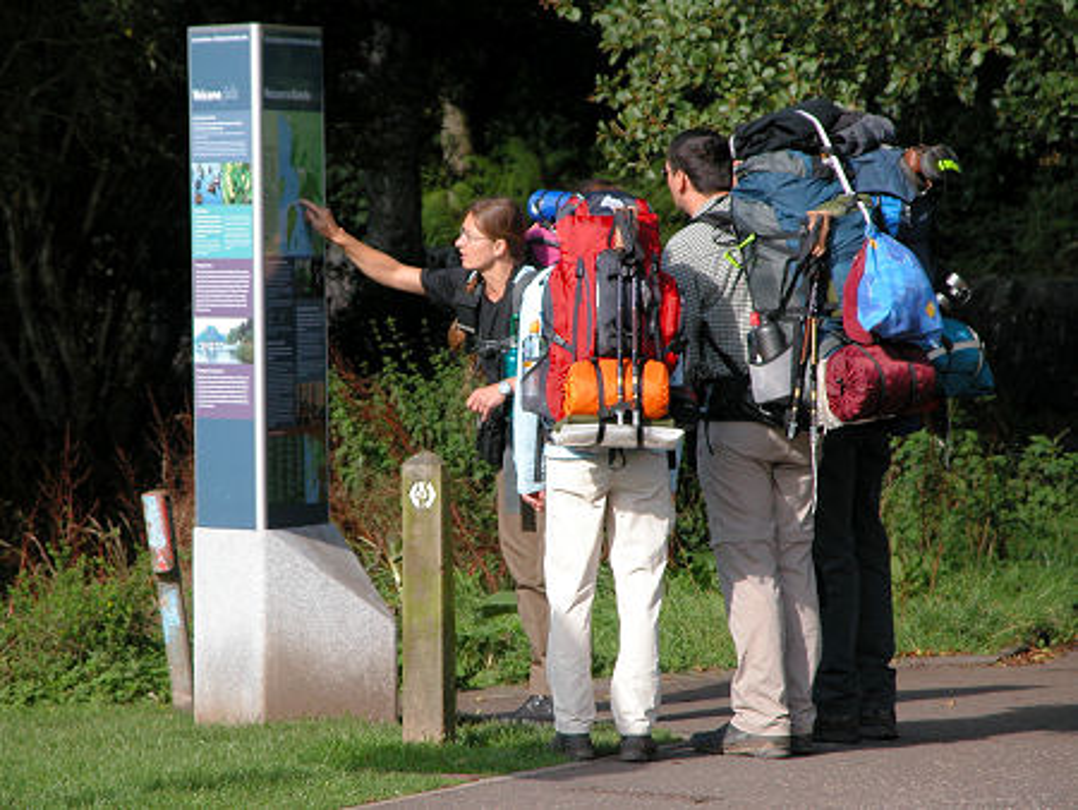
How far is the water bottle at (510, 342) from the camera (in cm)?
1579.7
